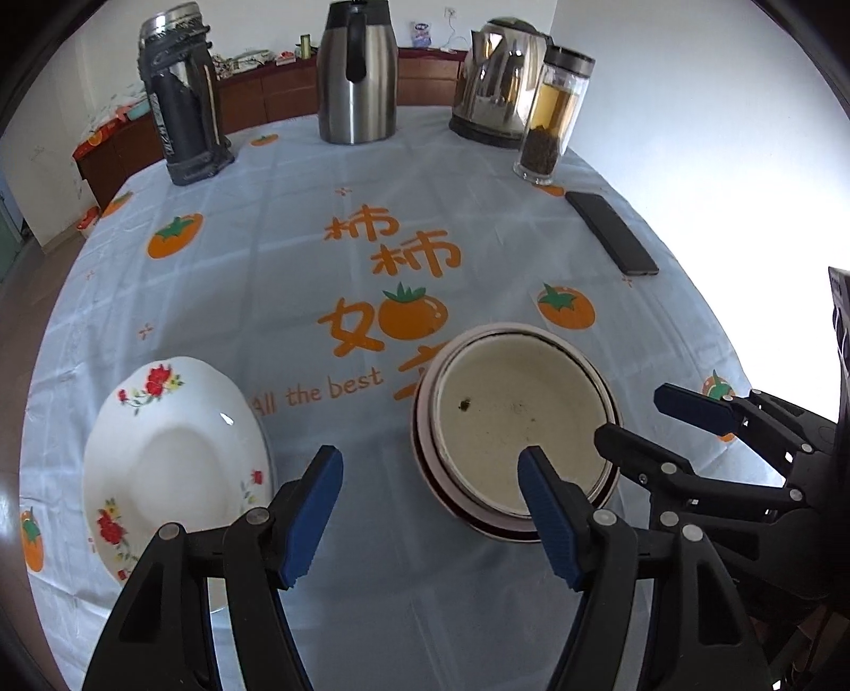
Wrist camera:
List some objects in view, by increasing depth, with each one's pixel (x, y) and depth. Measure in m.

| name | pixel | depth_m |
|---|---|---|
| round enamel bowl | [494, 392] | 0.213 |
| black smartphone | [631, 258] | 0.338 |

